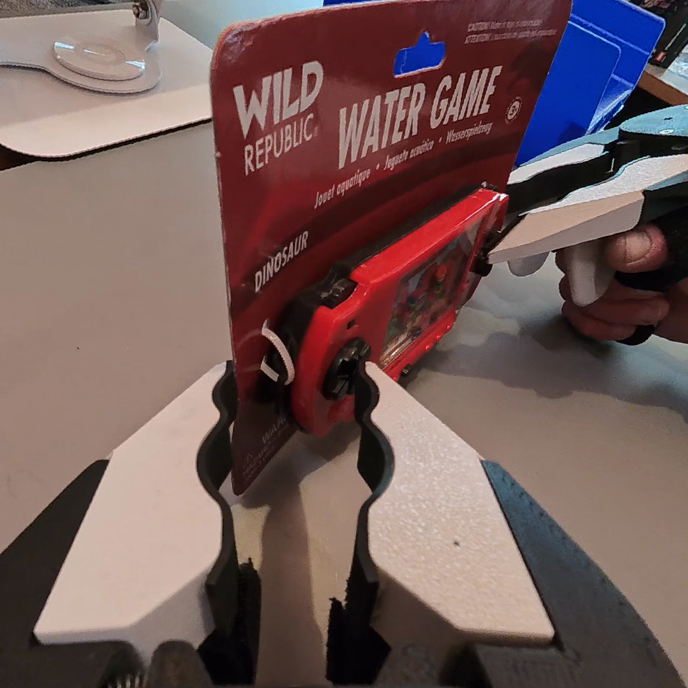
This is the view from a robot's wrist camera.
Operator: please estimate depth for the point at (454, 244)
In millimetres, please.
Robot: About 191 millimetres.
Operator: How far off is the point at (680, 210) from whoever took this picture? In millimetres, please.
Robot: About 239 millimetres.
Operator: Taking the point at (117, 319) as the reference, how far behind it is the point at (681, 156) in depth? In millimetres, please.
Robot: About 33 millimetres.
Operator: The point at (108, 36) or the point at (208, 613), which one's closer?
Robot: The point at (208, 613).
Operator: Give me the depth of the point at (454, 414). In millimetres, please.
Robot: About 243 millimetres.
Operator: Estimate how far the point at (454, 414) lies from the point at (108, 36) in the physical scene. In millimetres, please.
Robot: About 395 millimetres.
